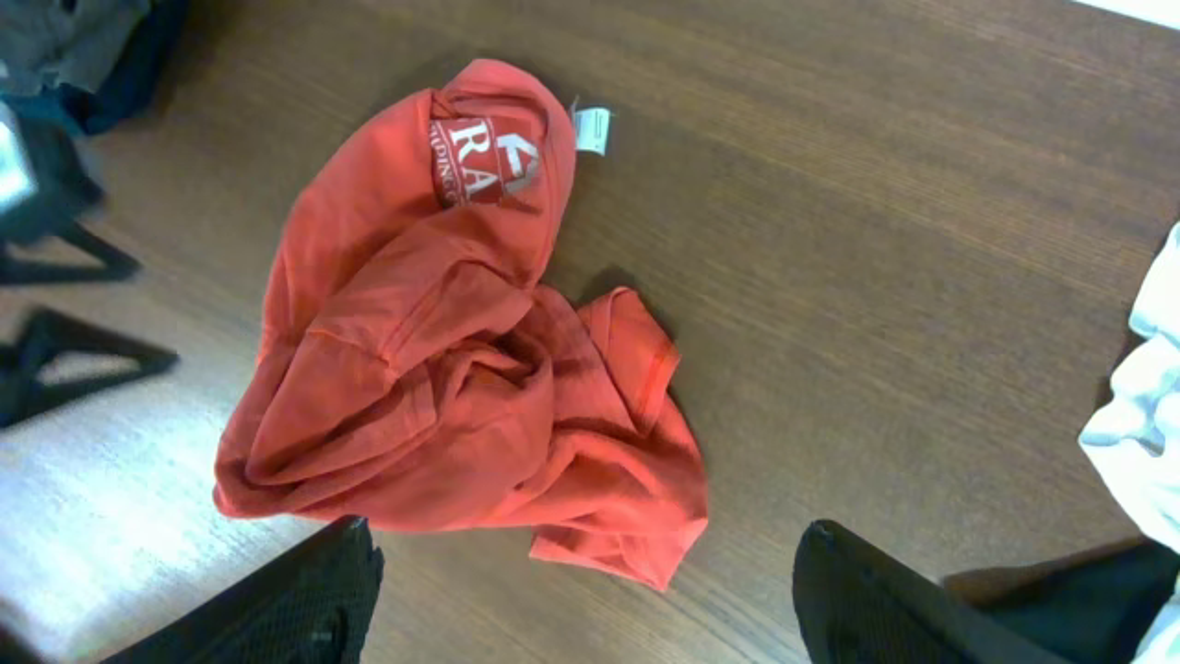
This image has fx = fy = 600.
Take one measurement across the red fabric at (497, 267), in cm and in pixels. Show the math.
Actual size ≈ 27.7 cm
Edges: (454, 529), (530, 78)
Size in the image = √((530 - 454)² + (529 - 78)²) = 457 px
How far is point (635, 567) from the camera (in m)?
0.349
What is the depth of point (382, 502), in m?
0.304
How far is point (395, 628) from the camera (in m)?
0.398
